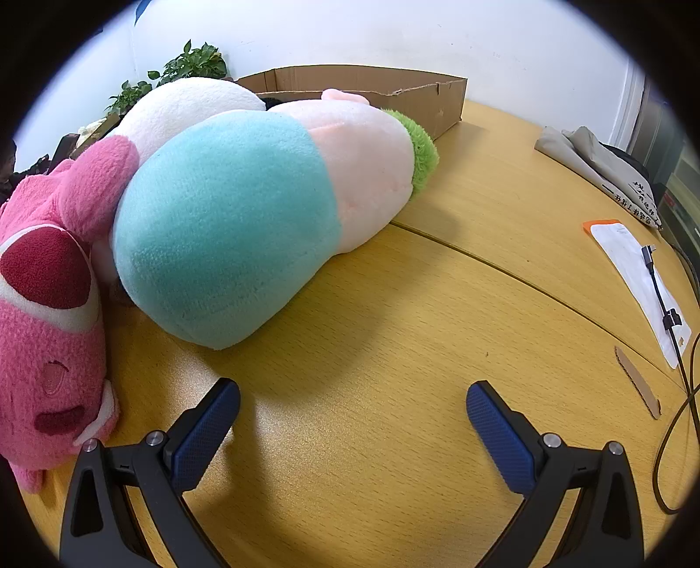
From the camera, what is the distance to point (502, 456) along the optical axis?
2.76 inches

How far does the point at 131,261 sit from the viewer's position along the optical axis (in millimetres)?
69

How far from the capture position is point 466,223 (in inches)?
7.29

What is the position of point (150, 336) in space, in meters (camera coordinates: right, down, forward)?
(-0.121, 0.021, 0.129)

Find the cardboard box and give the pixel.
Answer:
(437, 101)

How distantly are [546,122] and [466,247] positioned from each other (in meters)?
0.770

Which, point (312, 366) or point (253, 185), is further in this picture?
point (312, 366)

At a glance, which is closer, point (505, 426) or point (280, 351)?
point (505, 426)

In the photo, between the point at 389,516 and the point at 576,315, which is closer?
the point at 389,516

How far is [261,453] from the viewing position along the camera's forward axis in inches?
3.81

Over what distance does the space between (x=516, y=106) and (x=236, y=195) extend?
2.852ft

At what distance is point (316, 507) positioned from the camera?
3.30 inches

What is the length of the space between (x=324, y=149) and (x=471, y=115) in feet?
1.779

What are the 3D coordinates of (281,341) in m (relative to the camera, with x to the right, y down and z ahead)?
(-0.034, 0.020, 0.129)

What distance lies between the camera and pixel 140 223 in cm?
6.6

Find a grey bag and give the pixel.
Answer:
[603, 171]

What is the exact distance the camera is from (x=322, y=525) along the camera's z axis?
0.079 metres

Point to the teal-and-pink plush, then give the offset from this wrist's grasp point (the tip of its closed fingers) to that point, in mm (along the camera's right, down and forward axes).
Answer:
(245, 209), offset (-36, -67, -48)

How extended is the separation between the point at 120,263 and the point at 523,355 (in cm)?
19.0

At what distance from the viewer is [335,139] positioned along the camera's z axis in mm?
100
